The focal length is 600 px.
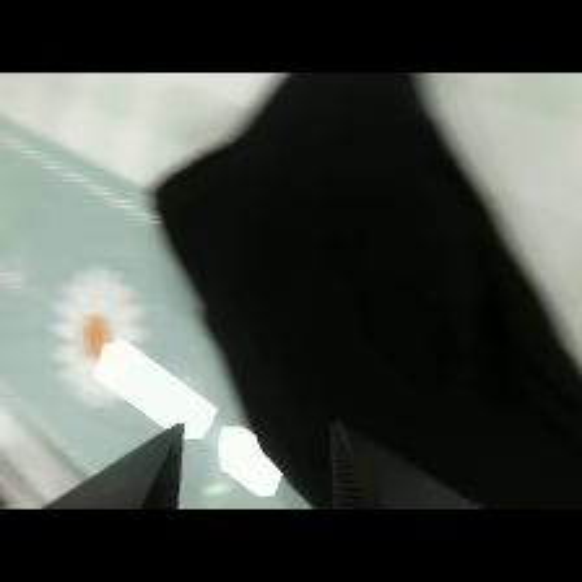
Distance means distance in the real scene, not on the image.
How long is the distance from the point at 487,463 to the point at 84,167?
1.316ft

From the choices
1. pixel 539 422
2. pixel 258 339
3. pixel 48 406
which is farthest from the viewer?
pixel 48 406

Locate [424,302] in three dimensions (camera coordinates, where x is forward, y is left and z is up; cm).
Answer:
(33.9, -9.8, 1.2)

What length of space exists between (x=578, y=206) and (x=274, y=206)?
183mm

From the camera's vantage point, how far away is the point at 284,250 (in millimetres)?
398

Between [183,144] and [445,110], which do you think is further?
[183,144]

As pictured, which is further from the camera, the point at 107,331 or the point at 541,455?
the point at 107,331

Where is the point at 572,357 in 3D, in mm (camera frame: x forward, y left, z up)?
(293, -157, -17)

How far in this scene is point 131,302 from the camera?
0.505 meters

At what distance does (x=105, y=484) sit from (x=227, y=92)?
337 millimetres

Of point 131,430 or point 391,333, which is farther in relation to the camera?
point 131,430

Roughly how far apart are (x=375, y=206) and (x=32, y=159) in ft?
1.209

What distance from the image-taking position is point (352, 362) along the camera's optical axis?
374 mm

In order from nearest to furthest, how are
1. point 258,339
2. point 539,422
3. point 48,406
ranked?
point 539,422, point 258,339, point 48,406

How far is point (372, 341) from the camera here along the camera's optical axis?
0.363 m

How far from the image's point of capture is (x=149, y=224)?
0.479 m

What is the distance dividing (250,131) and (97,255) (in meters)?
0.196

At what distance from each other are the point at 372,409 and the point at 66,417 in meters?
0.333

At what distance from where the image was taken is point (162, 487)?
163 mm

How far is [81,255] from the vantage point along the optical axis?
54.0 cm

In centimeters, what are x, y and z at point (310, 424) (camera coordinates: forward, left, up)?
(40.1, -3.9, -6.8)

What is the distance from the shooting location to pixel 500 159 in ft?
0.996

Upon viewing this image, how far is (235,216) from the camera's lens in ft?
1.384
